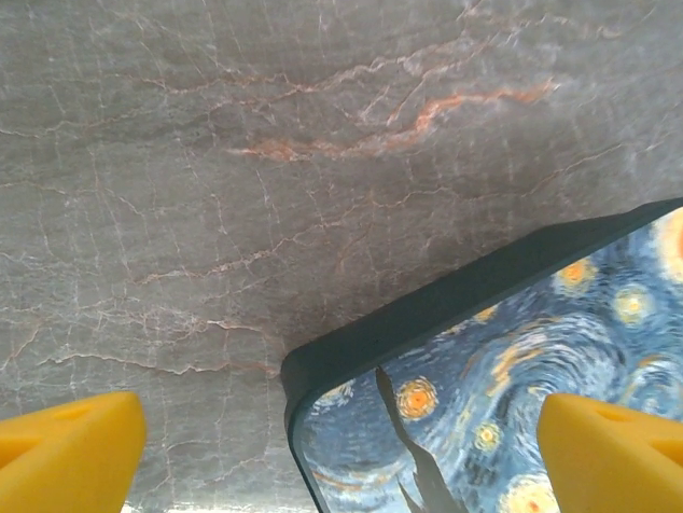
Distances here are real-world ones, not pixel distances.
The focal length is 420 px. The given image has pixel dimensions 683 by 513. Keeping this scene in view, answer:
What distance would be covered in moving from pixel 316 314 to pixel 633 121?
21.2cm

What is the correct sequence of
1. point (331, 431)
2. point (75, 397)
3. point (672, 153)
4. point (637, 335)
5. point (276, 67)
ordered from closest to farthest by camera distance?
point (331, 431) < point (637, 335) < point (75, 397) < point (276, 67) < point (672, 153)

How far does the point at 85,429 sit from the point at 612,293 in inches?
6.21

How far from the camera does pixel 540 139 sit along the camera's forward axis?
229 millimetres

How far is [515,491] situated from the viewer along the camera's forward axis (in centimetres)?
13.6

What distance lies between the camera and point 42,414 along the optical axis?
0.256ft

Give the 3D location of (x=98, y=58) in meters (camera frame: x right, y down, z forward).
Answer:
(-0.107, -0.087, 0.183)

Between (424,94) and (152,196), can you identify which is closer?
(152,196)

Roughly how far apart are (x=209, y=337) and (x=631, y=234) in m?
0.172

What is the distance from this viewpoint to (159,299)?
18.5cm

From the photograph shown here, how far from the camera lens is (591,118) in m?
0.237

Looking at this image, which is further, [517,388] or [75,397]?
[75,397]

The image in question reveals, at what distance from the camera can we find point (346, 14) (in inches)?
8.21

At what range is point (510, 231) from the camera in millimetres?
223

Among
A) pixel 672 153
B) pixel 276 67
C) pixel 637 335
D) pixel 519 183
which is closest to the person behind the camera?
pixel 637 335

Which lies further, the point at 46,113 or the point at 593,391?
the point at 46,113

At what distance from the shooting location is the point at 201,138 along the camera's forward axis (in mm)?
192

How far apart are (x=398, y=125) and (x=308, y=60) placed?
0.053m

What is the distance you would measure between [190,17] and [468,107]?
0.142 metres

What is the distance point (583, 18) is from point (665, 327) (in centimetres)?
18.2

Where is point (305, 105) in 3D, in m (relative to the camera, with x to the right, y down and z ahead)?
(-0.017, -0.073, 0.202)

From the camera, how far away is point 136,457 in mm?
91

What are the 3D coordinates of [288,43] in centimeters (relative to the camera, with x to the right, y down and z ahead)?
(-2.6, -10.2, 20.2)
